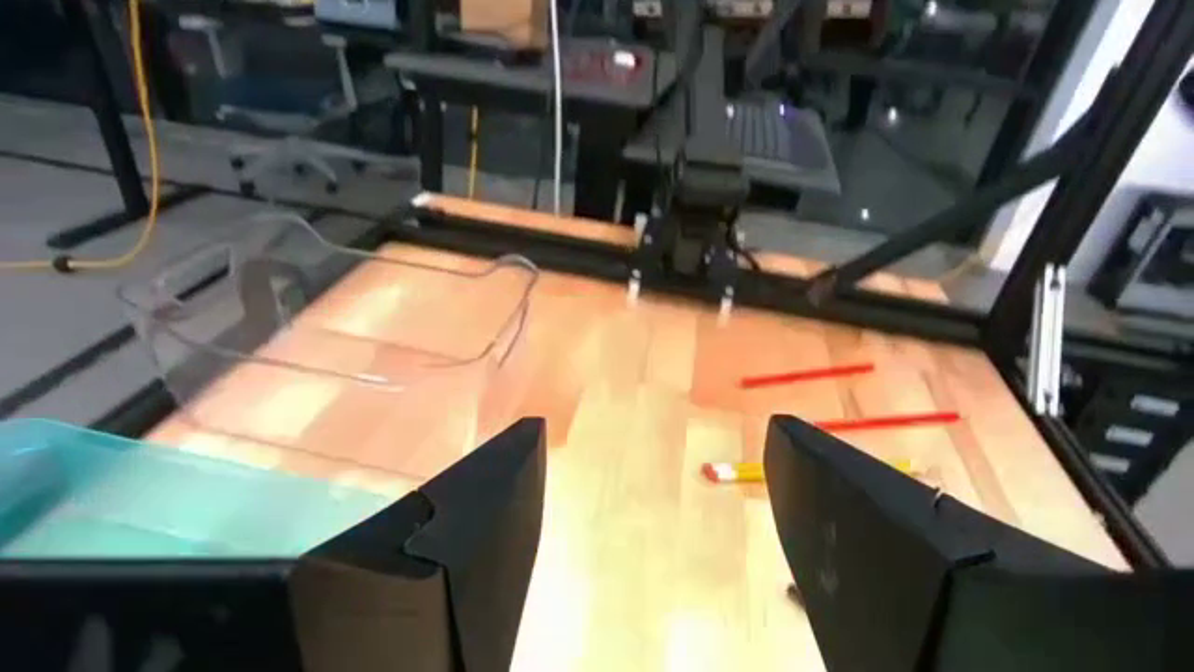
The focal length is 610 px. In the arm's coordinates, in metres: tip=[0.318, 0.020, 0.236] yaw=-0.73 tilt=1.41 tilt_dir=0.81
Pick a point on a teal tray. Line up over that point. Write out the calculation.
Teal tray: pixel (109, 497)
Going straight down, the gripper lands: below the image
Gap right in the image ~ -0.278 m
Gap up in the image ~ 0.182 m
Image right, in the arm's axes = (cos(yaw), sin(yaw)) = (cos(-0.73), sin(-0.73)) = (0.745, -0.667)
Image up, in the arm's axes = (-sin(yaw), cos(yaw)) = (0.667, 0.745)
Move = gap right * image right + gap up * image up = -0.278 * (0.745, -0.667) + 0.182 * (0.667, 0.745) = (-0.086, 0.321) m
Goal = tip + move = (0.318, 0.020) + (-0.086, 0.321) = (0.232, 0.341) m
Distance to move = sqrt((-0.086)**2 + 0.321**2) = 0.332 m
Lined up before the move (within 0.02 m)? 0.332 >= 0.02, so no
